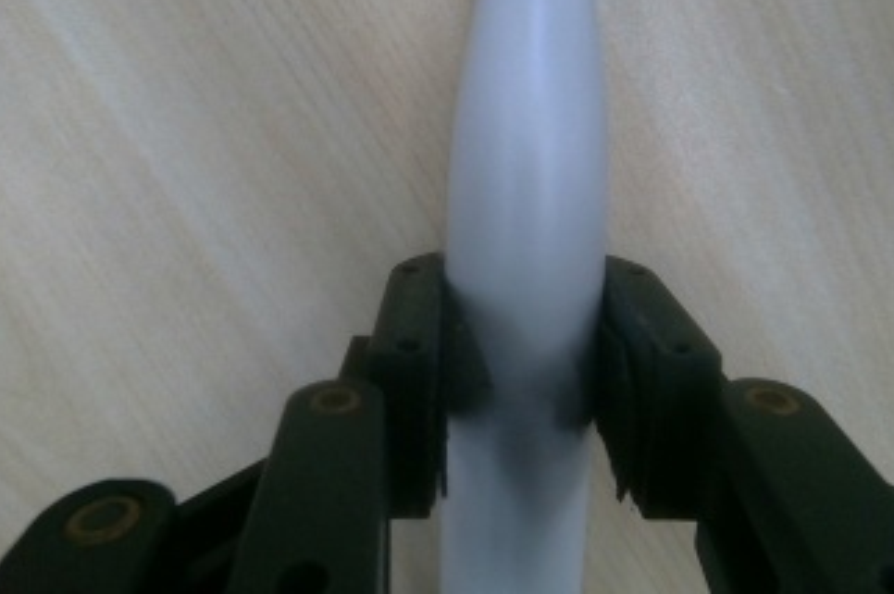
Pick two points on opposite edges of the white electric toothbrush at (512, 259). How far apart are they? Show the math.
True size ~ 2.3 cm
Edges: (445, 257), (603, 264)
Size in the image = sqrt((603 - 445)**2 + (264 - 257)**2) = 158 px
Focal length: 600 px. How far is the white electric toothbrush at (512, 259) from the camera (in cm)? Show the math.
Distance from the camera = focal length * true size / size in the image = 600 * 2.3 / 158 = 8.7 cm
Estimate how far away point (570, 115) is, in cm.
8.0
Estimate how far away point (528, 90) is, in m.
0.080
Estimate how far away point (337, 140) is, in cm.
10.3
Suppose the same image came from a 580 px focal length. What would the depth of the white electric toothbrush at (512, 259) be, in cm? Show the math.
Distance from the camera = focal length * true size / size in the image = 580 * 2.3 / 158 = 8.4 cm
